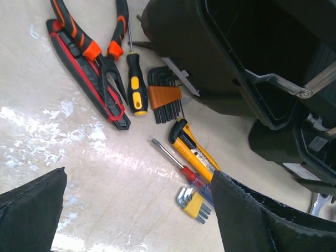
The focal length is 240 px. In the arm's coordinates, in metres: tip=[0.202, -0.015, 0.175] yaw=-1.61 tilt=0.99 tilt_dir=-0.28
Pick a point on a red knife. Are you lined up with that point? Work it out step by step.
Red knife: at (84, 72)
Where the gripper would land, going straight down: (97, 166)
Offset right in the image ≈ -0.022 m
Offset up in the image ≈ 0.116 m
Image right, in the arm's axes = (cos(yaw), sin(yaw)) = (cos(-1.61), sin(-1.61)) = (-0.039, -0.999)
Image up, in the arm's axes = (-sin(yaw), cos(yaw)) = (0.999, -0.039)
Move = offset right × image right + offset up × image up = -0.022 × (-0.039, -0.999) + 0.116 × (0.999, -0.039) = (0.117, 0.017) m
New position = tip + move = (0.202, -0.015) + (0.117, 0.017) = (0.319, 0.002) m
Distance to move = √(0.117² + 0.017²) = 0.118 m
Lined up (within 0.02 m)? 0.118 ≥ 0.02, so no
